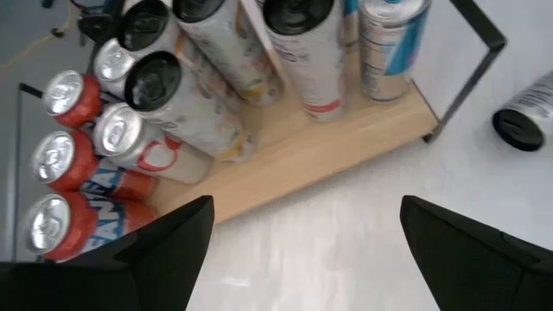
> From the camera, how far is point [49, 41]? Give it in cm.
205.4 centimeters
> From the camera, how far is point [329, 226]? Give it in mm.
339 millimeters
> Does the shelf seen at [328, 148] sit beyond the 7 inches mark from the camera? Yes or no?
yes
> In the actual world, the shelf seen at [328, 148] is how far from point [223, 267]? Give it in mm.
204 millimeters
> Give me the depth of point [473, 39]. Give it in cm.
18.3 centimeters
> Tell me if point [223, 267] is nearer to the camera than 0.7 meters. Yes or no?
yes
